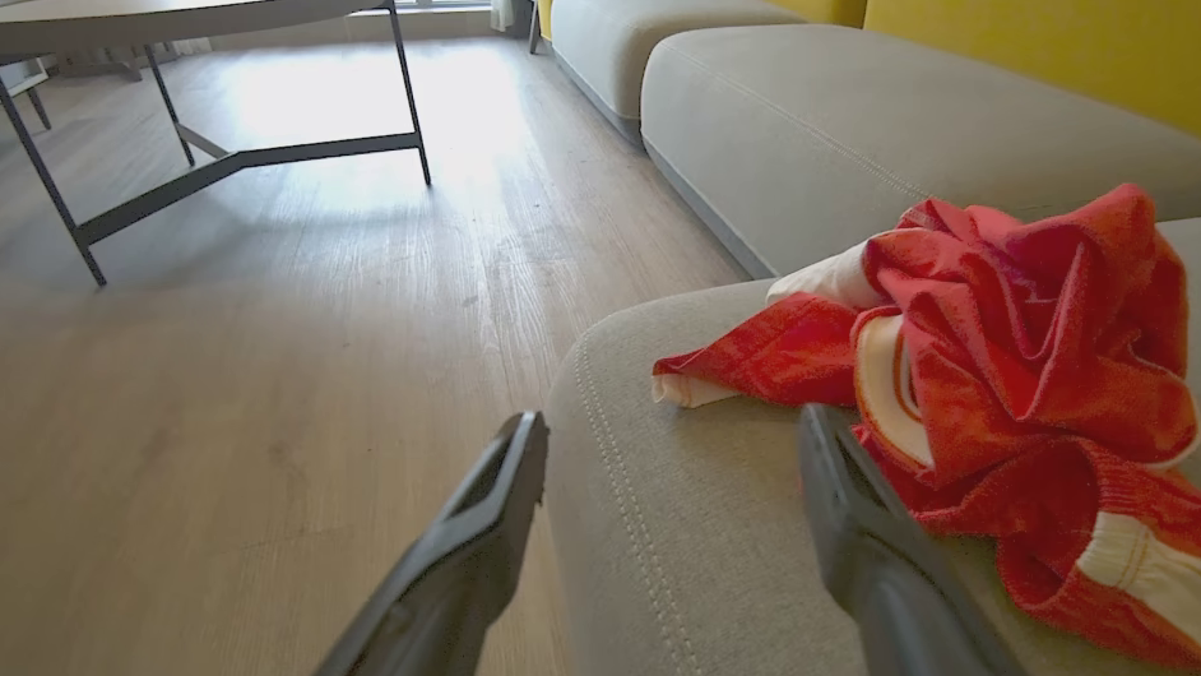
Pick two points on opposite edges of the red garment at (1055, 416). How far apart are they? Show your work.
Physical size ≈ 13.7 cm
Edges: (987, 533), (1162, 238)
Apparent size = √((1162 − 987)² + (533 − 238)²) = 343 px
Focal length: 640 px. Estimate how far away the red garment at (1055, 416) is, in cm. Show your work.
Depth = focal length × physical size ÷ apparent size = 640 × 13.7 ÷ 343 = 25.6 cm
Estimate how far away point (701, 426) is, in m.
0.344
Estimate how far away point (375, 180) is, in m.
1.620
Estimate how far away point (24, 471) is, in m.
0.801
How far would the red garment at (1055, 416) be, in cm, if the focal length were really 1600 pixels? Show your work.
Depth = focal length × physical size ÷ apparent size = 1600 × 13.7 ÷ 343 = 63.9 cm
